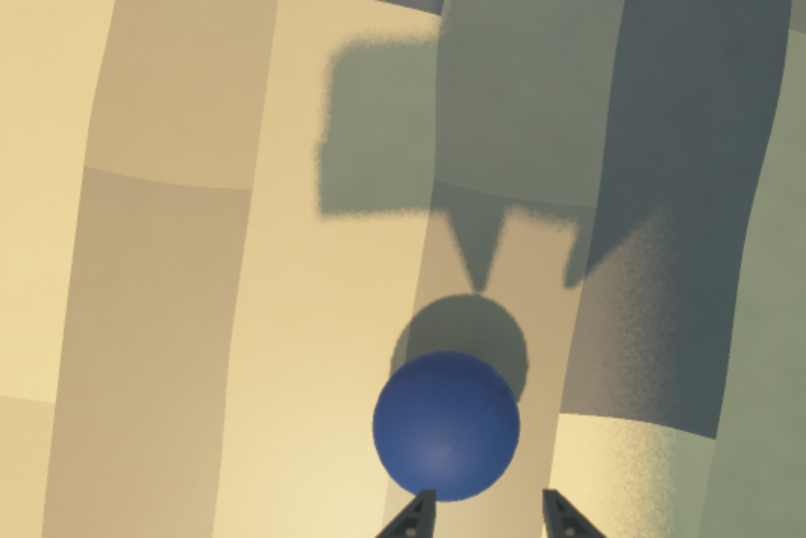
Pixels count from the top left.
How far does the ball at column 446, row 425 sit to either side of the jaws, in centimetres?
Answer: The side offset from the fingertips to the ball at column 446, row 425 works out to 1.1 centimetres to the left.
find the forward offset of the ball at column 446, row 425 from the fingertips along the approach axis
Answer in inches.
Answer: To be level with the ball at column 446, row 425, the gripper must still advance 1.2 inches.
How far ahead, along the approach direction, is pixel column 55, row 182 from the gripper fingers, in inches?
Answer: For the fingertips to be even with pixel column 55, row 182, the arm must advance 2.7 inches.
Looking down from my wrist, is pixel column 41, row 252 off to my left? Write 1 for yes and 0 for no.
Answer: 1
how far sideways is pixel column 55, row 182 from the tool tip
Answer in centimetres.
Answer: Measured left/right from the fingertips, pixel column 55, row 182 sits 13.4 centimetres to the left.
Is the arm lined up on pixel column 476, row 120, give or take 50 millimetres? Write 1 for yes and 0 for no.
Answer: 0
